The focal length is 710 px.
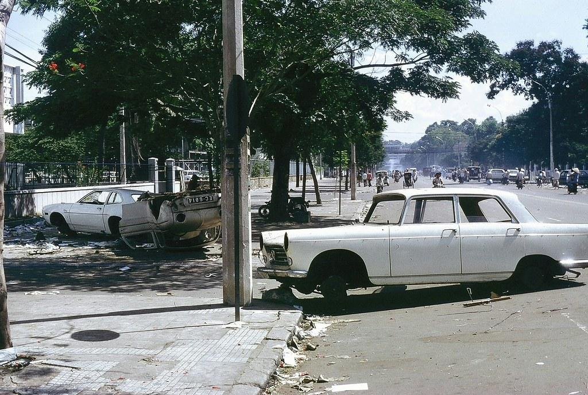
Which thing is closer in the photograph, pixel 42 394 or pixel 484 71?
pixel 42 394

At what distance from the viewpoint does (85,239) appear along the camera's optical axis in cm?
1959

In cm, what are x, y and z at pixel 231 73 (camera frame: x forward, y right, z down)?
(864, -76, -153)

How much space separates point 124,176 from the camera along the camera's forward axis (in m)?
34.6

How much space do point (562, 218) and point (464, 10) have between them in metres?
7.39

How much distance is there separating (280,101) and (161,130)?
421 cm

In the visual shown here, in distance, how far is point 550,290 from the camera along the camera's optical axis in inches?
383

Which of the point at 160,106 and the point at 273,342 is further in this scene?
the point at 160,106

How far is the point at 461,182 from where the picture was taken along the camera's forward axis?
7600 cm

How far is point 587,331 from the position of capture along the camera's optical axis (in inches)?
283

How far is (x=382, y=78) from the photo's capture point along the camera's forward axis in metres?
24.5

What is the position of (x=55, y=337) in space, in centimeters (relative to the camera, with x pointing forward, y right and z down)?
(725, -245, 144)

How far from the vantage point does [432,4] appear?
67.2ft

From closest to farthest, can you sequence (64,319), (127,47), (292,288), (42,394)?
(42,394)
(64,319)
(292,288)
(127,47)

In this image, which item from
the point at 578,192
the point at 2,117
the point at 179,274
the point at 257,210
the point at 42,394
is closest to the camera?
the point at 42,394

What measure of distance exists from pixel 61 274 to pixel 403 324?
7329mm

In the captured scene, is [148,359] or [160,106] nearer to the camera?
[148,359]

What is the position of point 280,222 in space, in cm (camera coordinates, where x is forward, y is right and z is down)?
(2448, -47, 86)

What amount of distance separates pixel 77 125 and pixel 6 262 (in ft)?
25.2

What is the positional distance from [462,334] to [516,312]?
1316mm

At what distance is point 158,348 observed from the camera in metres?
6.82

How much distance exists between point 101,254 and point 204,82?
4.78m

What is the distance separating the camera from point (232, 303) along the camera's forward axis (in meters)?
9.11
